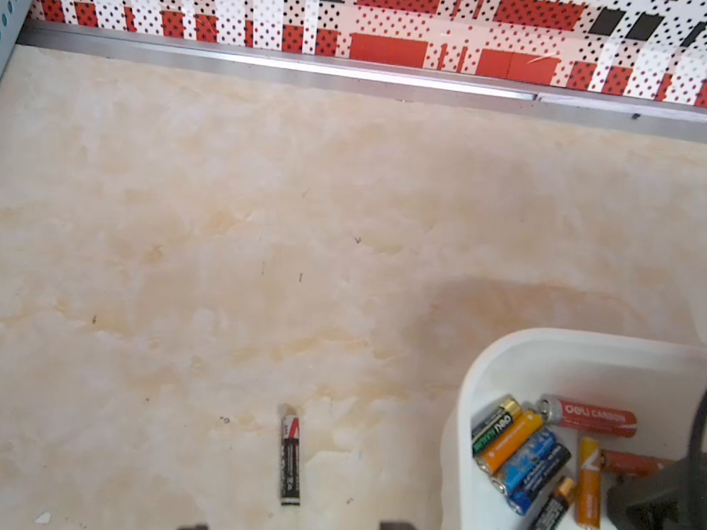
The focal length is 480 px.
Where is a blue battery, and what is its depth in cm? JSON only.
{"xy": [545, 471], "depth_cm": 25.2}
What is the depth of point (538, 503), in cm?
25.4
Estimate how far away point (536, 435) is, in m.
0.263
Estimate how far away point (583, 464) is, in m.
0.259
